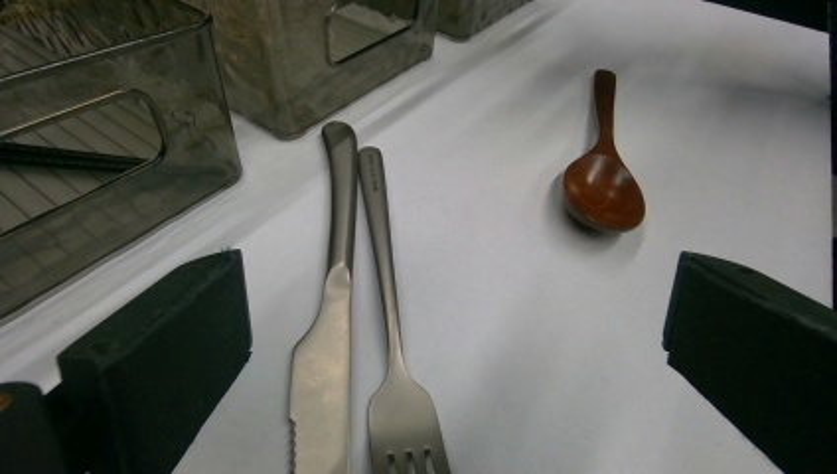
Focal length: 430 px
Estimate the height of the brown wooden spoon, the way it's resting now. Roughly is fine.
Approximately 2 cm
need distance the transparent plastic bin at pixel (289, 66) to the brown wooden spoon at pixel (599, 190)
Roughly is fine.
Approximately 17 cm
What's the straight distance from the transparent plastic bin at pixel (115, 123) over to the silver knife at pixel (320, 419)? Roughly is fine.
Approximately 20 cm
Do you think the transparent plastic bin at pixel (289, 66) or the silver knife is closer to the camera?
The silver knife
